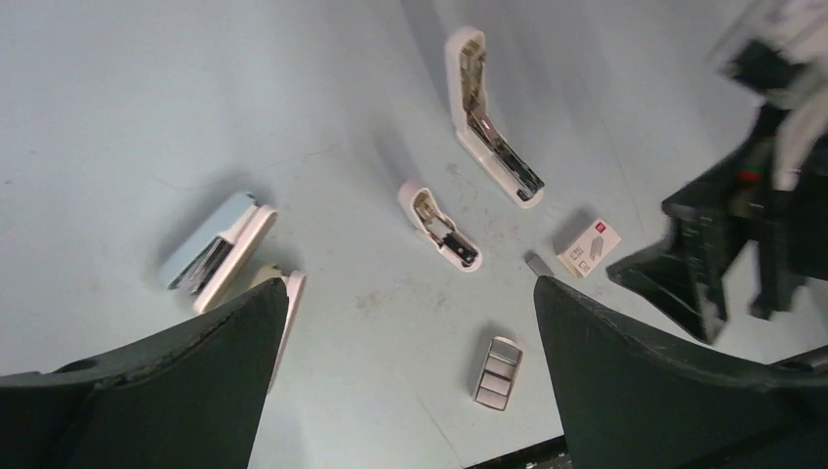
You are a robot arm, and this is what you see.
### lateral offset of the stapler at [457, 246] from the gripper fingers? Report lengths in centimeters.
right by 3.9cm

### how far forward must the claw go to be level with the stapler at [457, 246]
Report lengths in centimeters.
approx. 15.1cm

